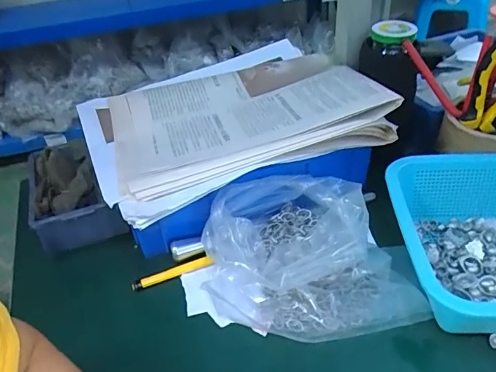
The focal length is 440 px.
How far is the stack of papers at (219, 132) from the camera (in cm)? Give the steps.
Edge pixels: (102, 195), (400, 96)
Actual span ≈ 34.8 cm
Span in pixels = √((400 - 102)² + (195 - 96)²) = 314 px
Depth = focal length · actual span / span in pixels = 440 · 34.8 / 314 = 48.8 cm
